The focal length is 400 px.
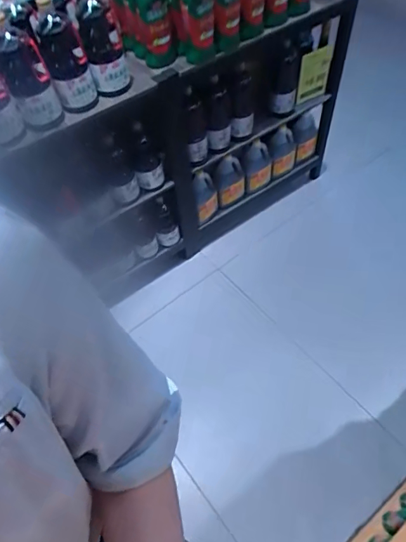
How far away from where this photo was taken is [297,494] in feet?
4.304

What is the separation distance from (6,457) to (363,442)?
54.02 inches

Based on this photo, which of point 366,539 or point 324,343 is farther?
point 324,343

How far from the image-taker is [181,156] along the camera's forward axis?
137.7 cm

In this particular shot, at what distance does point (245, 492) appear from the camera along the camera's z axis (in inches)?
53.67

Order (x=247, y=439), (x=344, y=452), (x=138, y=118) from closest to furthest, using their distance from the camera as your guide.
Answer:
(x=138, y=118) < (x=344, y=452) < (x=247, y=439)

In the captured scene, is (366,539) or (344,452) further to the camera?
(344,452)

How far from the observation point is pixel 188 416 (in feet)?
5.247

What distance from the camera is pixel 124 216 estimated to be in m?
1.577

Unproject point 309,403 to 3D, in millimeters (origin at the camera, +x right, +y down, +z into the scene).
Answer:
(405, 503, 1528)

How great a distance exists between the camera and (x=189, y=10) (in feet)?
3.545

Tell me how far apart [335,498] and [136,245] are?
44.28 inches

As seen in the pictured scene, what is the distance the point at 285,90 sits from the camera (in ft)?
5.213

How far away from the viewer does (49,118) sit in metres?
1.063

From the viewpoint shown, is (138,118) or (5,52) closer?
(5,52)

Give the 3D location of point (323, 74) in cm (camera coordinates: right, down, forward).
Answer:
(46.5, -75.9, 156.0)

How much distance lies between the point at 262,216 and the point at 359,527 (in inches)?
48.73

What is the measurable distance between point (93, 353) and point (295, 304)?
178.3 centimetres

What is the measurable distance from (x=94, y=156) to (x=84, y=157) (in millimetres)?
35

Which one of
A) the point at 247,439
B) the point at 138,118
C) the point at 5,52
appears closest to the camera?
the point at 5,52

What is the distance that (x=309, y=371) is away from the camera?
160.0cm

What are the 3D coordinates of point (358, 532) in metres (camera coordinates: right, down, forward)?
(0.439, 0.740, 1.144)

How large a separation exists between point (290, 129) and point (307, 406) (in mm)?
1105
